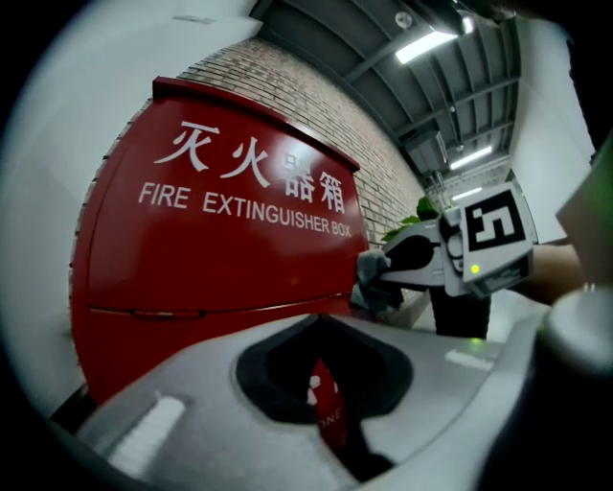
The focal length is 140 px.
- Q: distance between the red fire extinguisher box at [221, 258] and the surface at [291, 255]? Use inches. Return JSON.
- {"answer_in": 2.5}
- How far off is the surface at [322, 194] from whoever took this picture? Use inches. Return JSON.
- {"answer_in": 7.4}
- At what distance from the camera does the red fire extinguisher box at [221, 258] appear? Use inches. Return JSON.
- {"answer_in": 3.9}
